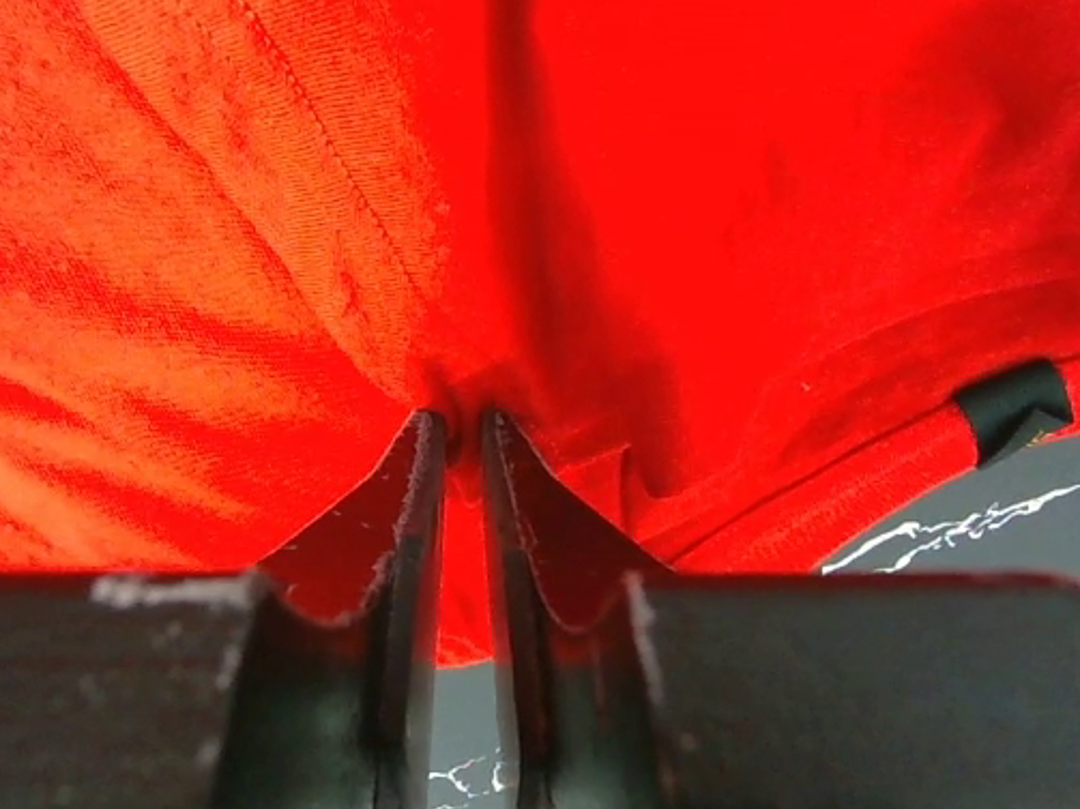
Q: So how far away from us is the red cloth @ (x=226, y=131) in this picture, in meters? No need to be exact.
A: 0.13 m.
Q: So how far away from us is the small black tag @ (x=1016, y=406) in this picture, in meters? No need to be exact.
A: 0.15 m.
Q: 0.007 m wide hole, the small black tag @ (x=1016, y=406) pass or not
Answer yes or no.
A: No.
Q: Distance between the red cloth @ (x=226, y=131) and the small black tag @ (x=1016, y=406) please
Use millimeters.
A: 145 mm.
